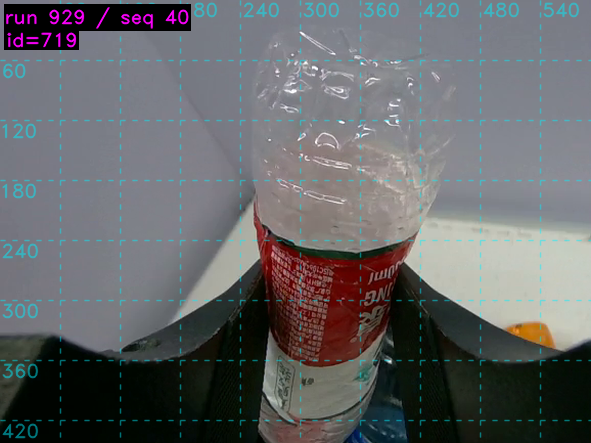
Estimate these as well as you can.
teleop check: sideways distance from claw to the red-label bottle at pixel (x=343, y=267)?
right by 4 mm
